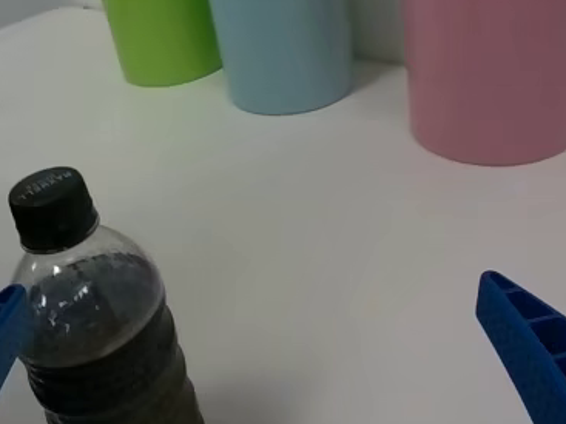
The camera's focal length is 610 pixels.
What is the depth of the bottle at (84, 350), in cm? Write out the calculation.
Actual size ≈ 6.6 cm
Endpoints: (27, 368), (174, 324)
Size in the image = sqrt((174 - 27)^2 + (368 - 324)^2) = 153 px
Distance from the camera = focal length * actual size / size in the image = 610 * 6.6 / 153 = 26.3 cm
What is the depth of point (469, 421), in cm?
31.8
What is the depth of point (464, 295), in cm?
39.8
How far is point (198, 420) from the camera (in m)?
0.306
